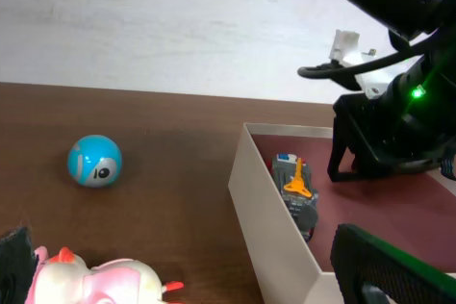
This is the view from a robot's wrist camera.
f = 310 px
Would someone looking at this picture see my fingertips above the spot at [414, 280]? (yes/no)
Yes.
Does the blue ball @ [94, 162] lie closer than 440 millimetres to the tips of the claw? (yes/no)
Yes.
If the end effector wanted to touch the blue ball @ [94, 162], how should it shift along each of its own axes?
97 millimetres left, 102 millimetres down, 212 millimetres forward.
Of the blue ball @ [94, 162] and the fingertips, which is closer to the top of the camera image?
The blue ball @ [94, 162].
